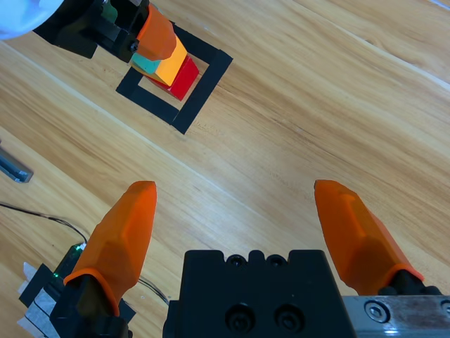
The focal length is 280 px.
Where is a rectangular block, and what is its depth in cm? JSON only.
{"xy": [167, 70], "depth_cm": 25.4}
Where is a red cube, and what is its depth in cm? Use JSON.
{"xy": [188, 72], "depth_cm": 29.0}
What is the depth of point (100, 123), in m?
0.331
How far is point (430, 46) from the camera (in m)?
0.281
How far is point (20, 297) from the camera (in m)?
0.341
